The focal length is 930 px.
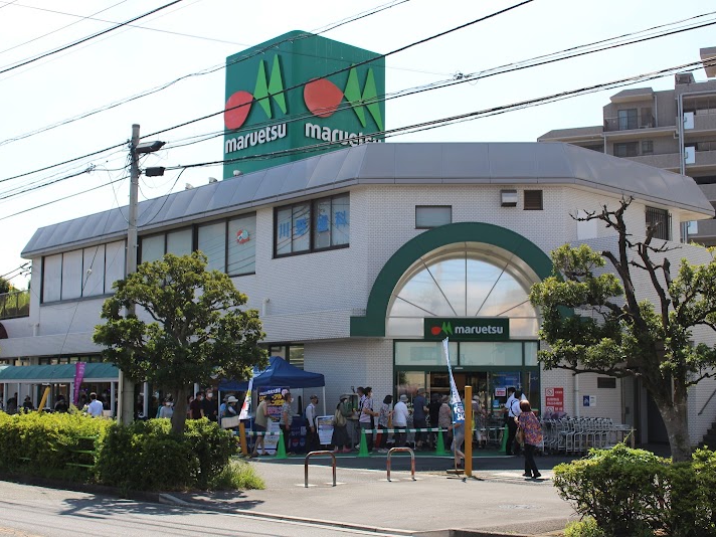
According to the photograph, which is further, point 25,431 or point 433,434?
point 433,434

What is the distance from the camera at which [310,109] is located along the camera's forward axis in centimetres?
3899

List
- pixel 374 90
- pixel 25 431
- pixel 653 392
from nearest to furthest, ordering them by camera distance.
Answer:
1. pixel 653 392
2. pixel 25 431
3. pixel 374 90

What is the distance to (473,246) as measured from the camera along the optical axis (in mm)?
27351

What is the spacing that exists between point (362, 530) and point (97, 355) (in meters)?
27.7

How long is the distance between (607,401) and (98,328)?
52.5 ft

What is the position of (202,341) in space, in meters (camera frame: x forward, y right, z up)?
(18.09, -3.02, -1.42)

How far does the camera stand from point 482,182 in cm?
2696

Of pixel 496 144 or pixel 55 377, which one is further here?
pixel 55 377

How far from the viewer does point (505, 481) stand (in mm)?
18989

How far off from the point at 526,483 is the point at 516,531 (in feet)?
20.8

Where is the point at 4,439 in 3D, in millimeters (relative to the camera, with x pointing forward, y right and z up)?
(20559, -7814, -3790)

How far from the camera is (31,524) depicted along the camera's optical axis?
41.1 ft

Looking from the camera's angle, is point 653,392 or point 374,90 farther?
point 374,90

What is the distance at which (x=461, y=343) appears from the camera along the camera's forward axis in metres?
27.4

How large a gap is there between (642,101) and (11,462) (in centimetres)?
5295

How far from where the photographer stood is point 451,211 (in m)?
27.4

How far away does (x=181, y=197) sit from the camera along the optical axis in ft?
112

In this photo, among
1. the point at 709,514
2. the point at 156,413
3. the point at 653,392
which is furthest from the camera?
the point at 156,413

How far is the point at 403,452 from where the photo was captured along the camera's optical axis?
24.8 metres

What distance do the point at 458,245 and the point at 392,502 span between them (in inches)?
497

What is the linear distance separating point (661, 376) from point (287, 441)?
1480 cm

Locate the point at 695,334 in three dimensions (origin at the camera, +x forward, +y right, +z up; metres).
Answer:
(27.33, 9.87, -1.93)
